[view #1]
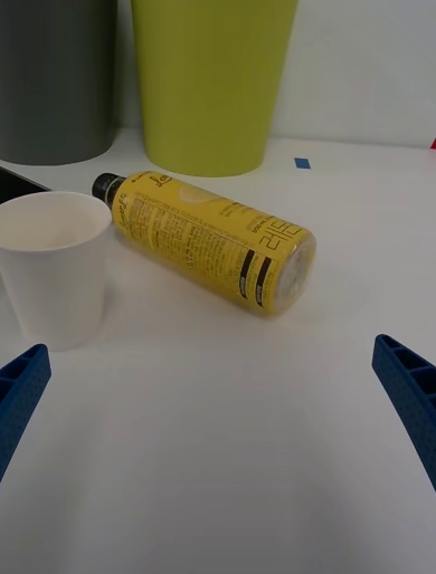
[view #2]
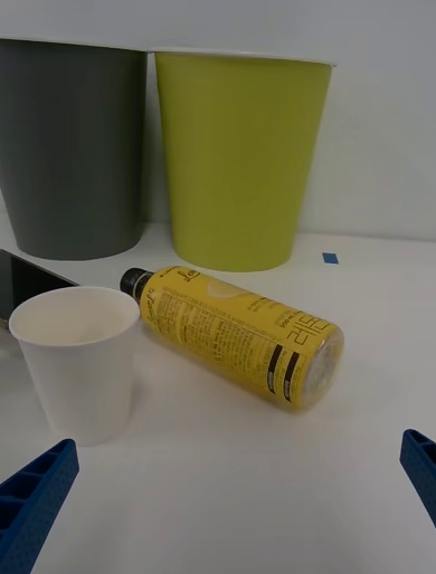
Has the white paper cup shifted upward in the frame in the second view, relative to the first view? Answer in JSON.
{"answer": "no"}
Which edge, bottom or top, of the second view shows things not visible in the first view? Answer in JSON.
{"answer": "top"}
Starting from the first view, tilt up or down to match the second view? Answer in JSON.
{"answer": "up"}
